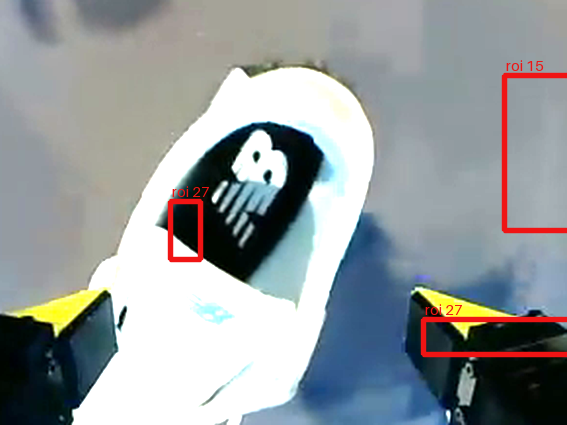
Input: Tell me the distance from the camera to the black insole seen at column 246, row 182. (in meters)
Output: Approx. 0.209 metres
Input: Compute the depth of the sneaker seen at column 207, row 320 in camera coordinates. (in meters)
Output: Approx. 0.158 metres
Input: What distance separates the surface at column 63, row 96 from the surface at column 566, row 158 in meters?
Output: Approx. 0.372 metres
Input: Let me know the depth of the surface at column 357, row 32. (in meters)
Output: Approx. 0.239 metres
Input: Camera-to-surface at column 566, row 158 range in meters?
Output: Approx. 0.268 metres
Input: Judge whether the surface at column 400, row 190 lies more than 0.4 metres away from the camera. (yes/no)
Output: No
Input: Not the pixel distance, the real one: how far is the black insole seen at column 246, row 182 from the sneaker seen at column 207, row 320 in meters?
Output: Approx. 0.079 metres
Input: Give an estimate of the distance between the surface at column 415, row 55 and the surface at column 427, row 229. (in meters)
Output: Approx. 0.116 metres
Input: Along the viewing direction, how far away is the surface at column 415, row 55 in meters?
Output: Approx. 0.245 metres
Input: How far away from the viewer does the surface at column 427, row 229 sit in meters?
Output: Approx. 0.268 metres
